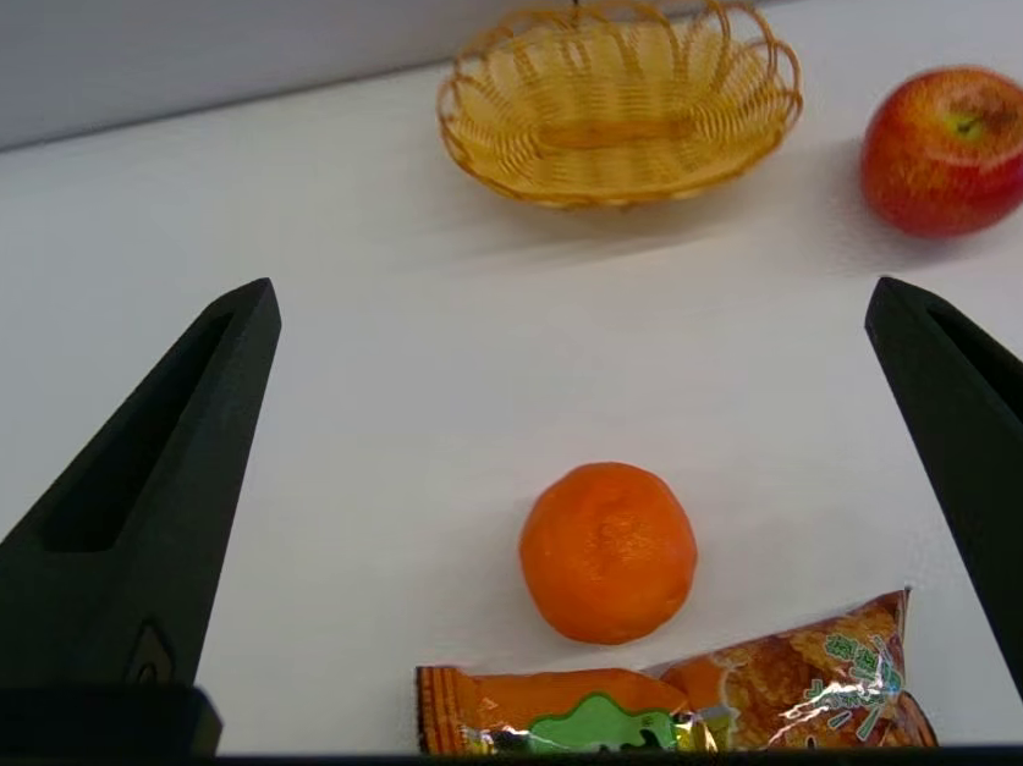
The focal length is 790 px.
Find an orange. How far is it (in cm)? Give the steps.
Pixel: (608, 547)
Endpoints: (568, 475), (647, 633)
Span in the image = sqrt((647 - 568)**2 + (633 - 475)**2) = 177 px
True span ~ 7.0 cm
Distance = focal length * true span / span in the image = 790 * 7.0 / 177 = 31.2 cm
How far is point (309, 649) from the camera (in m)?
0.372
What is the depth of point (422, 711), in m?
0.333
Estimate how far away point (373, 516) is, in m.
0.391
